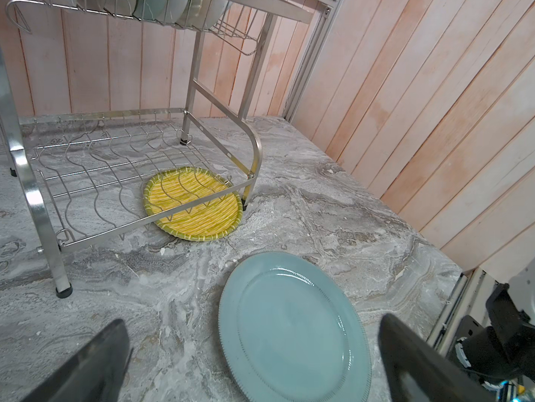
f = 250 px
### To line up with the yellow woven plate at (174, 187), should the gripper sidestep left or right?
Left

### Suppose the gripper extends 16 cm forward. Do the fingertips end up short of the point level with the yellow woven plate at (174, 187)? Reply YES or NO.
YES

